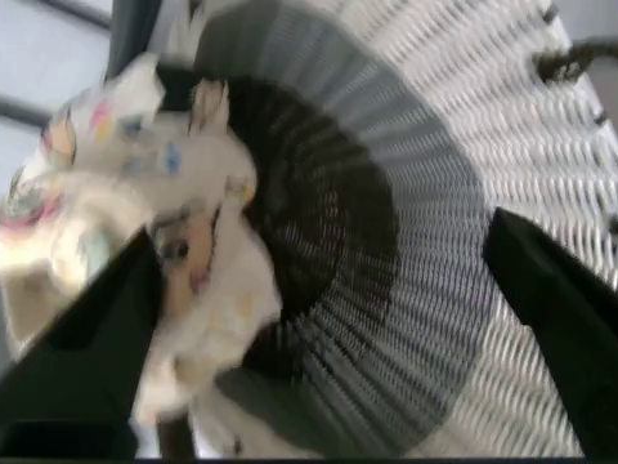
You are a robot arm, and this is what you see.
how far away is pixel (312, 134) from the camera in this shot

about 52.4 centimeters

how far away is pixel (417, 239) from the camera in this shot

about 51.9 centimeters

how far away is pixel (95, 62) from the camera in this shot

about 53.0 centimeters

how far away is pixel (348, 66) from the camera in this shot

about 37.7 centimeters

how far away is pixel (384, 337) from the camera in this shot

about 56.3 centimeters

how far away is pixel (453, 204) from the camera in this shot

about 44.5 centimeters

